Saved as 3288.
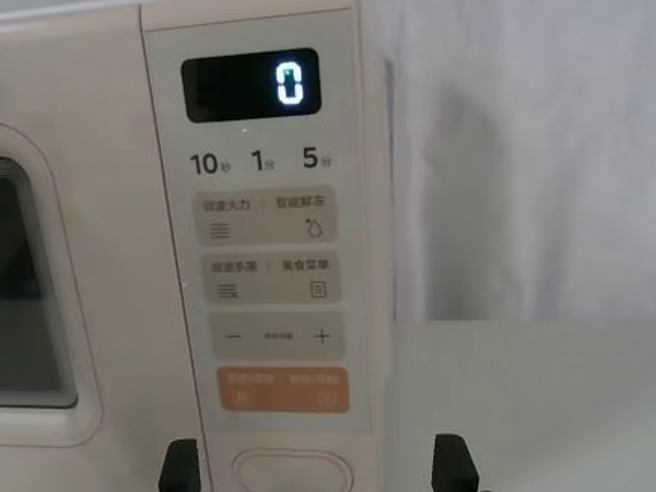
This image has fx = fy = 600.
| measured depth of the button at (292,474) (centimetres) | 27 |
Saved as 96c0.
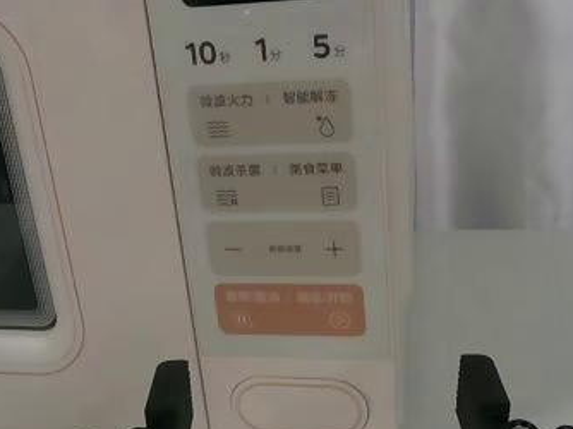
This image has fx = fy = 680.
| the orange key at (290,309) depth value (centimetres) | 27 |
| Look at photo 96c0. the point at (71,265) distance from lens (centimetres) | 28 |
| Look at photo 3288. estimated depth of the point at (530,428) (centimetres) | 37 |
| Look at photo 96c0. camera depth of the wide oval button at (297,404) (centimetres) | 28 |
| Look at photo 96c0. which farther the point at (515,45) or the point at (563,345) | point at (515,45) |
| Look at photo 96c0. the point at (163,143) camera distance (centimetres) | 25 |
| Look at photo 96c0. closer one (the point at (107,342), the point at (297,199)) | point at (297,199) |
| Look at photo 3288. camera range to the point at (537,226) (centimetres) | 57 |
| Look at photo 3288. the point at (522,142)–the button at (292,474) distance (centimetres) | 39 |
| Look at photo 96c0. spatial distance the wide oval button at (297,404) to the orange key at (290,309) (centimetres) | 4 |
